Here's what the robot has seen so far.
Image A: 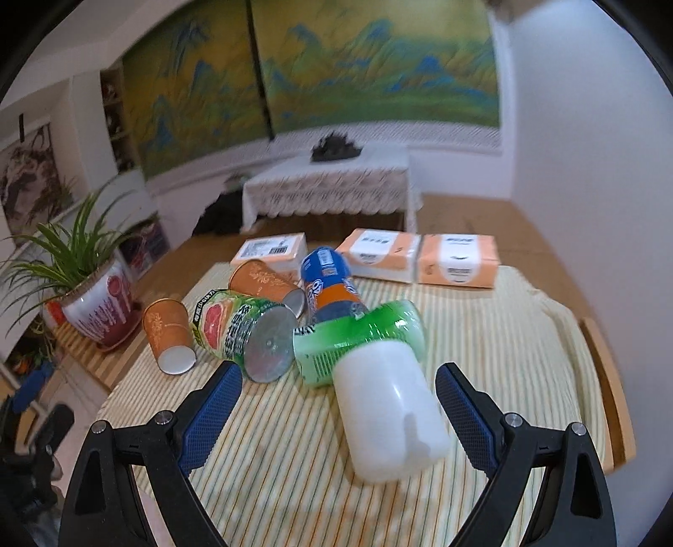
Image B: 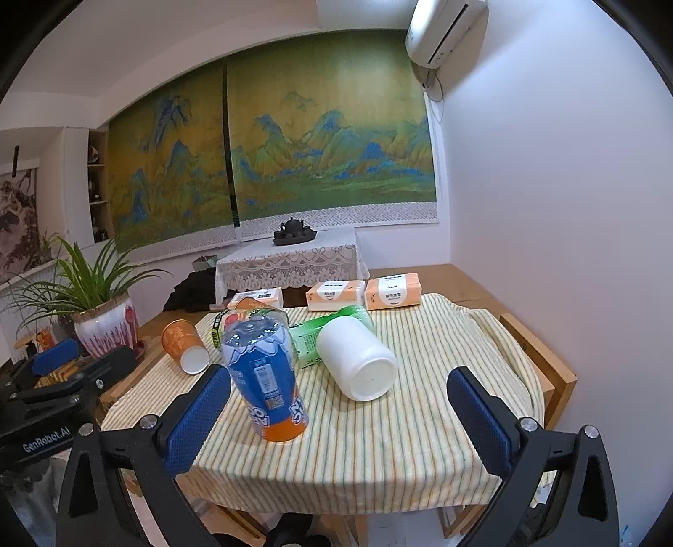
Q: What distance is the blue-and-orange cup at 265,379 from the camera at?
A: 211 mm
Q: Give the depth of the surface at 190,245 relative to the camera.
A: 1892 mm
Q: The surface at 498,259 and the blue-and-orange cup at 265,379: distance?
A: 1334 mm
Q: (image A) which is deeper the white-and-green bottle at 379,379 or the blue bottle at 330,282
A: The blue bottle
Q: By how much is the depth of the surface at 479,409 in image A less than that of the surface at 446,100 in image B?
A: 1225 mm
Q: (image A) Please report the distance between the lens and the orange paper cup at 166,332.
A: 263 mm
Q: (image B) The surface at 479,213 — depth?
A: 1290 mm
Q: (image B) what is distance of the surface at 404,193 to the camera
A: 1729 mm
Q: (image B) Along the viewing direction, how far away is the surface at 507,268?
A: 1086 mm
